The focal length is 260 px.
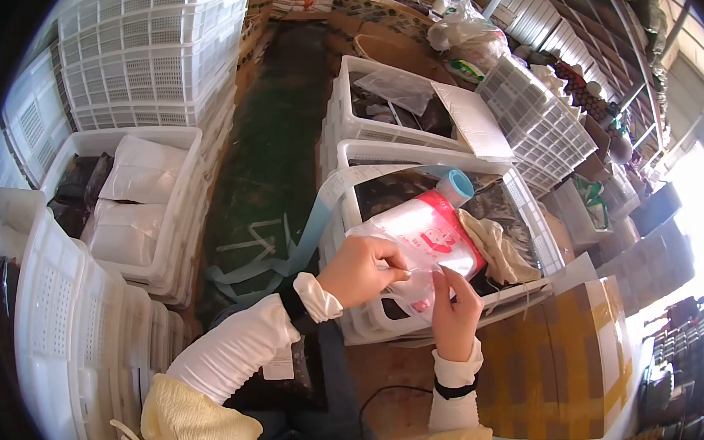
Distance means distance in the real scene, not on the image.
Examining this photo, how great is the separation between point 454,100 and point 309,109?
1052 mm

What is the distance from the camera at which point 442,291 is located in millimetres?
291

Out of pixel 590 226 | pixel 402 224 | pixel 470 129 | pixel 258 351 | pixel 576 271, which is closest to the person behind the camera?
pixel 258 351

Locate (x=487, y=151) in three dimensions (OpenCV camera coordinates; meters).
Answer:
(0.421, -0.222, 0.697)

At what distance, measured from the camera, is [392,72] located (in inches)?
31.33

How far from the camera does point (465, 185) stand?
22.23 inches

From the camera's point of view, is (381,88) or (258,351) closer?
(258,351)

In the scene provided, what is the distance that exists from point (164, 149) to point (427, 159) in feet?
2.302

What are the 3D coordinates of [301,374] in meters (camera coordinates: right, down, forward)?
(-0.086, 0.244, 0.347)

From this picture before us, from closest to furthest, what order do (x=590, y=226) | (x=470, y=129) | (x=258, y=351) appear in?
(x=258, y=351)
(x=470, y=129)
(x=590, y=226)

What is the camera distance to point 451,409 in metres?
0.266

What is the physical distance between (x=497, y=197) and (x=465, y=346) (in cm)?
52.1

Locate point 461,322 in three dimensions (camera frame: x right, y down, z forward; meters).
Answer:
(0.126, 0.119, 0.260)

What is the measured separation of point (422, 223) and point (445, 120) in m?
0.433

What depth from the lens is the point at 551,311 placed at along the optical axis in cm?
36.7

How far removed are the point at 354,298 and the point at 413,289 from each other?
11.7cm

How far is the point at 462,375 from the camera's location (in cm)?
25.4

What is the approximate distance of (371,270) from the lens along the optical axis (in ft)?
0.882

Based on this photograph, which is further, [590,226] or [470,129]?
[590,226]

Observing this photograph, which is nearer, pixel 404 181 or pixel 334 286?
pixel 334 286

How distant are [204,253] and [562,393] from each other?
1139 millimetres

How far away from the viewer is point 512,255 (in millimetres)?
504

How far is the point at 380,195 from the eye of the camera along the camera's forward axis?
1.734 feet
